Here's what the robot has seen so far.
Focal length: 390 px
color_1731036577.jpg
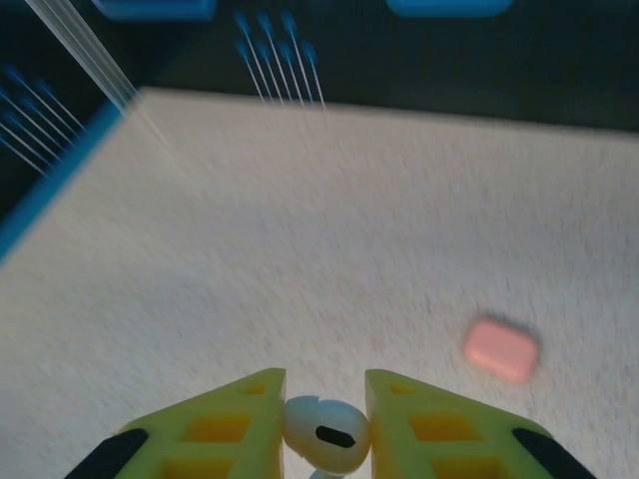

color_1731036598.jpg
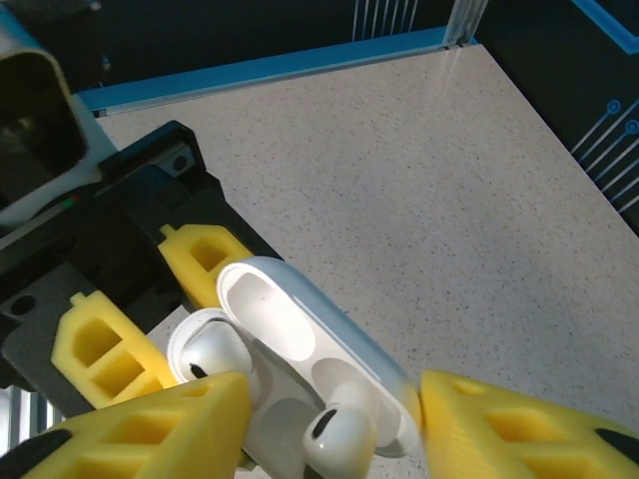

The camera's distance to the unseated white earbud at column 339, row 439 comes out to 0.077 m.
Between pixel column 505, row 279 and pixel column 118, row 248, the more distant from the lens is pixel column 505, row 279.
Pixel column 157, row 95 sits 0.614 m from the camera.
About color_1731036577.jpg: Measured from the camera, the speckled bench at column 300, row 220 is 0.483 m away.
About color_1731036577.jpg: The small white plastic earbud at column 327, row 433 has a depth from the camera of 0.084 m.
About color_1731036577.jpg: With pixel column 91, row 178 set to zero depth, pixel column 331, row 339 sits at -0.235 m.
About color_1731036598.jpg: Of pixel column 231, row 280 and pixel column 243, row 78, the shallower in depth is pixel column 231, row 280.
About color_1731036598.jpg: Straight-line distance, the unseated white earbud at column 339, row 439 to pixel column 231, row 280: 0.041 m.
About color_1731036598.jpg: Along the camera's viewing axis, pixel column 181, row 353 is 0.089 m out.
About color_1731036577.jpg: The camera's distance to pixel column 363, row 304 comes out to 0.407 m.
